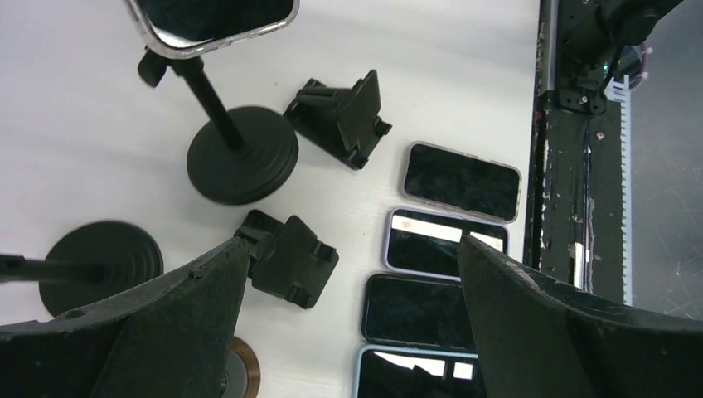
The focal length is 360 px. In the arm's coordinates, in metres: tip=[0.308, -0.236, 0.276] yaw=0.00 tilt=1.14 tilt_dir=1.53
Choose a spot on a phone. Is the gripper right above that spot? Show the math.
Phone: at (455, 182)
Where the gripper would land: (334, 276)
Error right in the image ≈ 0.147 m
Error up in the image ≈ 0.112 m
Image right, in the arm's axes = (cos(yaw), sin(yaw)) = (cos(0.00), sin(0.00)) = (1.000, 0.000)
Image up, in the arm's axes = (-sin(yaw), cos(yaw)) = (0.000, 1.000)
Move = error right × image right + error up × image up = 0.147 × (1.000, 0.000) + 0.112 × (0.000, 1.000) = (0.147, 0.112) m
Target = tip + move = (0.308, -0.236) + (0.147, 0.112) = (0.455, -0.124) m
Length of the move = √(0.147² + 0.112²) = 0.185 m
Lined up (within 0.02 m)? 0.185 ≥ 0.02, so no
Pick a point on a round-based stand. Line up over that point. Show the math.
Round-based stand: at (113, 244)
Where the gripper would land: (334, 276)
Error right in the image ≈ -0.231 m
Error up in the image ≈ 0.031 m
Image right, in the arm's axes = (cos(yaw), sin(yaw)) = (cos(0.00), sin(0.00)) = (1.000, 0.000)
Image up, in the arm's axes = (-sin(yaw), cos(yaw)) = (0.000, 1.000)
Move = error right × image right + error up × image up = -0.231 × (1.000, 0.000) + 0.031 × (0.000, 1.000) = (-0.231, 0.031) m
Target = tip + move = (0.308, -0.236) + (-0.231, 0.031) = (0.077, -0.205) m
Length of the move = √((-0.231)² + 0.031²) = 0.233 m
Lined up before the move (within 0.02 m)? 0.233 ≥ 0.02, so no
